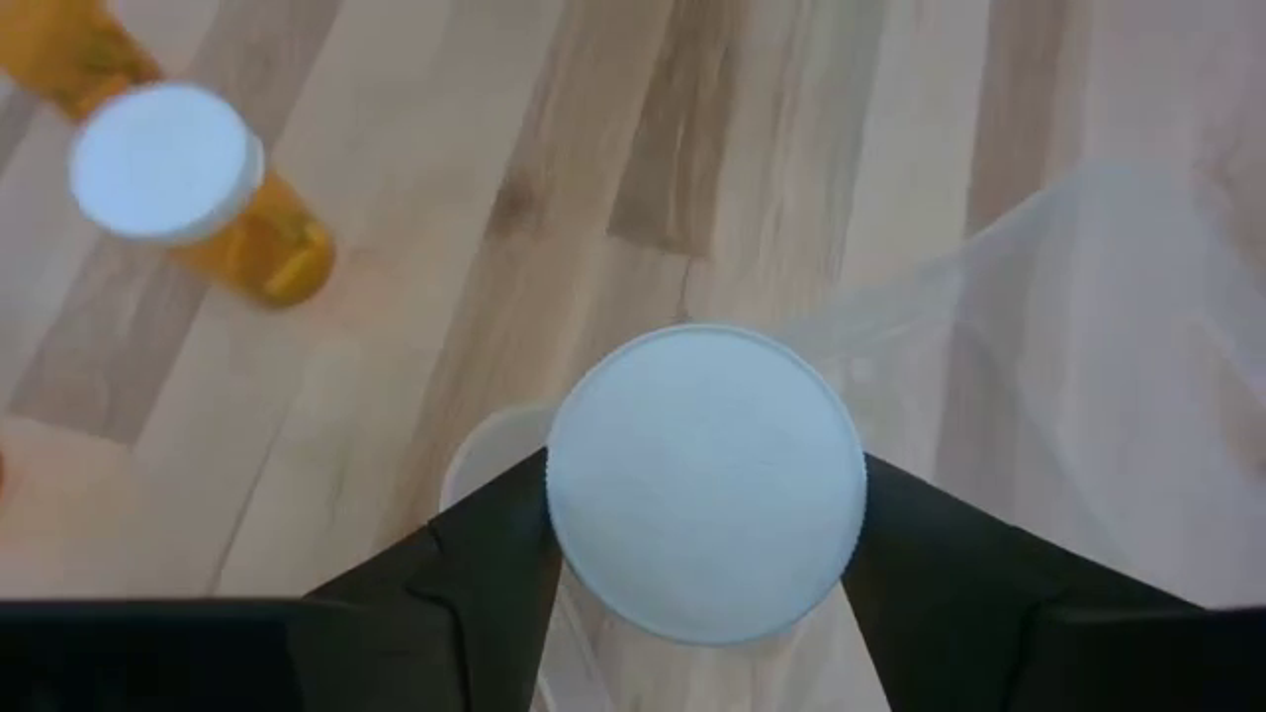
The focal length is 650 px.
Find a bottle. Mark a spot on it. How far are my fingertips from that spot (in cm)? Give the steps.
Where the fingertips would meet: at (698, 468), depth: about 10.9 cm
Bottle: at (240, 228), depth: about 17.8 cm
Forward = object depth - fingertip depth = 17.8 - 10.9 = 6.9 cm
Right of the fingertips: about -12.1 cm
Down from the fingertips: about -5.5 cm
Straight-line distance = sqrt(forward^2 + right^2 + down^2) = sqrt(6.9^2 + (-12.1)^2 + (-5.5)^2) = 15.0 cm
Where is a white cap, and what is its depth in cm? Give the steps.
Position in the image: (169, 151)
Edge pixels: (94, 221), (234, 109)
Size in pixels = sqrt((234 - 94)^2 + (221 - 109)^2) = 179 px
Real size: about 4.5 cm
Depth = focal length * real size / size in pixels = 650 * 4.5 / 179 = 16.3 cm
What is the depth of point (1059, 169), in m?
0.253
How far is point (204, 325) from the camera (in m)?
0.224
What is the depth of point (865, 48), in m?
0.265
